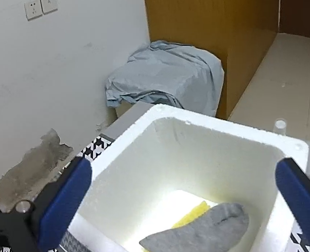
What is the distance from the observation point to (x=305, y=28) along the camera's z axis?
2.647 m

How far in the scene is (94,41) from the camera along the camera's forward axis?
3.821ft

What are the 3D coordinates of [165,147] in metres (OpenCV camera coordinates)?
(0.012, 0.026, 0.268)

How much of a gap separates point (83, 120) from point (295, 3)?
3352 mm

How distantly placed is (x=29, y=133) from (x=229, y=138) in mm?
1079

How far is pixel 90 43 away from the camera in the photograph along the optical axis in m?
1.149

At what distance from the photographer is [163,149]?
10.53 inches

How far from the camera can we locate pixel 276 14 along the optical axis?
8.525ft

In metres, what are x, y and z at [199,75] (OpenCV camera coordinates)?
(0.241, -0.277, 1.184)

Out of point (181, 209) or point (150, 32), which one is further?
point (150, 32)

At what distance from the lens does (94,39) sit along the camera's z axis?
1.158 meters

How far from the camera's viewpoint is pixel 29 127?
100.3 centimetres

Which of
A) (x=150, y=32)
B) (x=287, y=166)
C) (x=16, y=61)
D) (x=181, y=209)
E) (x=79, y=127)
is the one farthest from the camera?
(x=150, y=32)

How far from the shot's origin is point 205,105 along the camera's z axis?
1.298m

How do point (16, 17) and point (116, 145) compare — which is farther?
point (16, 17)

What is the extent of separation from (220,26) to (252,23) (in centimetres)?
70.4

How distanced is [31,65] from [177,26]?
0.935 metres

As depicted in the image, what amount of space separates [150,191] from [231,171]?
106 millimetres

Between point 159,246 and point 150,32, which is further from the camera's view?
point 150,32

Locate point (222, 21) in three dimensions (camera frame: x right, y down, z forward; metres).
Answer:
(0.383, -0.602, 1.141)

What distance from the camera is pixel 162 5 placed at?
131.0 centimetres

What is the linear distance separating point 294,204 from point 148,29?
1583 mm

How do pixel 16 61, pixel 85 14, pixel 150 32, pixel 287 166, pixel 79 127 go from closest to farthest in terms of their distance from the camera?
pixel 287 166 → pixel 16 61 → pixel 85 14 → pixel 79 127 → pixel 150 32
